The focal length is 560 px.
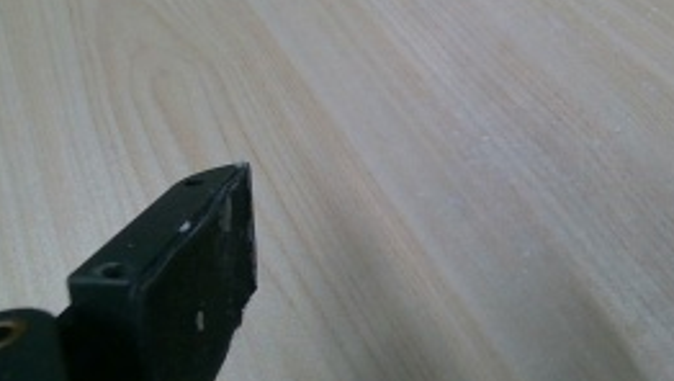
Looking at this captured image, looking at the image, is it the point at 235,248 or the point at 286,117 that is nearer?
the point at 235,248

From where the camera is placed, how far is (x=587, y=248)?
127 mm

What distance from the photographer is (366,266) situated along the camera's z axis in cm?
13.6

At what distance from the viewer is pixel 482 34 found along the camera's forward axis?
0.525 ft

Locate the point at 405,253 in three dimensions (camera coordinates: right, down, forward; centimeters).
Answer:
(1.7, 1.5, 13.6)

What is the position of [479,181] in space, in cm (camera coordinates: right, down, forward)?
(3.7, -0.2, 14.0)

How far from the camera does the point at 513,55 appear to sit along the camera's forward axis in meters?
0.155

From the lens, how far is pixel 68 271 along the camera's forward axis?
15.1cm

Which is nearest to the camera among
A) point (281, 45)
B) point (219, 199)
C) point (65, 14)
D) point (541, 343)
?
point (219, 199)

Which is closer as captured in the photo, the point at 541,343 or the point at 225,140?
the point at 541,343

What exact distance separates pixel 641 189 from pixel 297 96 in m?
0.096

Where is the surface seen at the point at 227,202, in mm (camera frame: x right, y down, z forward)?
(-15, 2, 84)

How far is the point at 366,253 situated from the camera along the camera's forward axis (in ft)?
0.451

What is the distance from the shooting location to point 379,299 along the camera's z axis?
0.132 m

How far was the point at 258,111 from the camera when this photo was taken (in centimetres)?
16.2

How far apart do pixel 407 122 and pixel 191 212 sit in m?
0.086

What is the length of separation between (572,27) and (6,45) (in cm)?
17.9

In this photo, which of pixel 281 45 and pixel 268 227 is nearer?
pixel 268 227

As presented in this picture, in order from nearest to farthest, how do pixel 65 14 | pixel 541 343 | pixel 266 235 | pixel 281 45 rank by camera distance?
1. pixel 541 343
2. pixel 266 235
3. pixel 281 45
4. pixel 65 14

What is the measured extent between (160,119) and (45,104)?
3.8cm

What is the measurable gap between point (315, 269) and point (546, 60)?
8.7 cm

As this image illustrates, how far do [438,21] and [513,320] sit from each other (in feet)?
0.299

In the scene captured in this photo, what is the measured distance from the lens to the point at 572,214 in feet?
0.432
